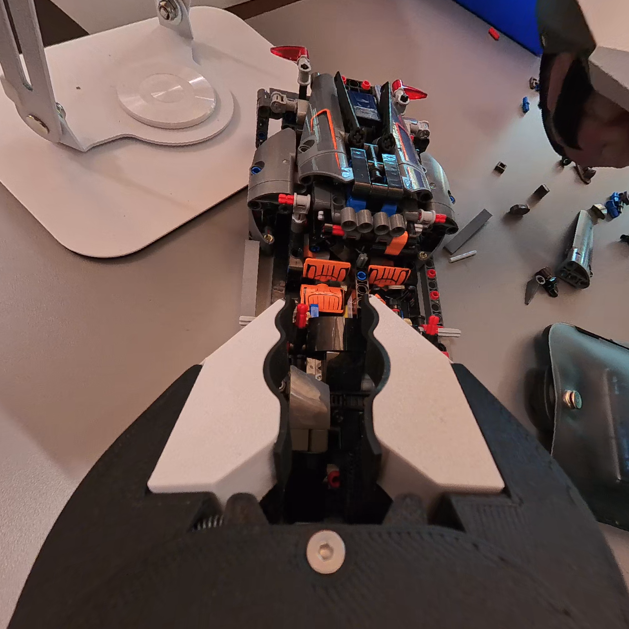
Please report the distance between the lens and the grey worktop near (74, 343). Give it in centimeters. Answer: 16.1 cm
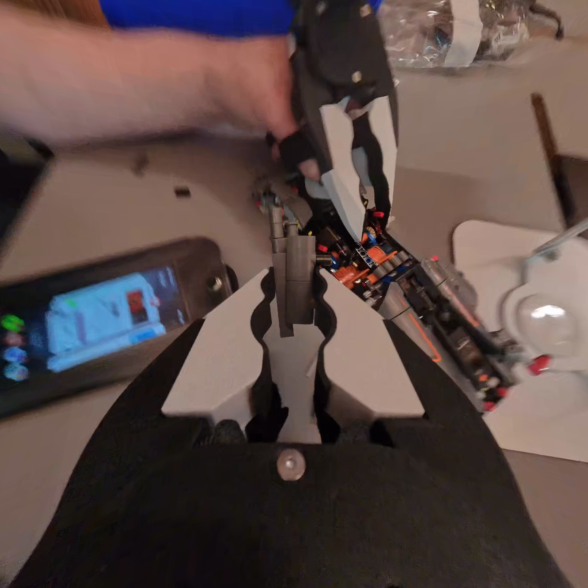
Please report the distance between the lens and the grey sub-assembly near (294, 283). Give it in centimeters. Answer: 13.4 cm
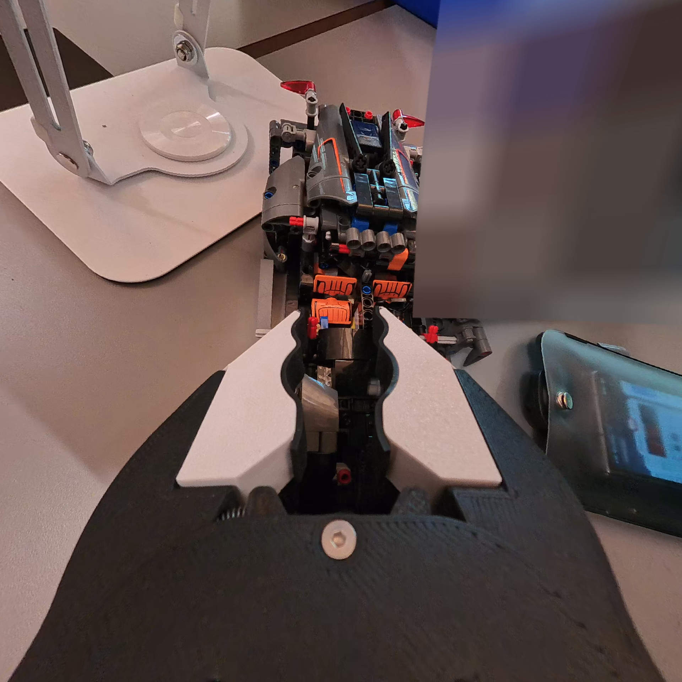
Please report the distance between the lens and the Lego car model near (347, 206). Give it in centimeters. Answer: 15.3 cm
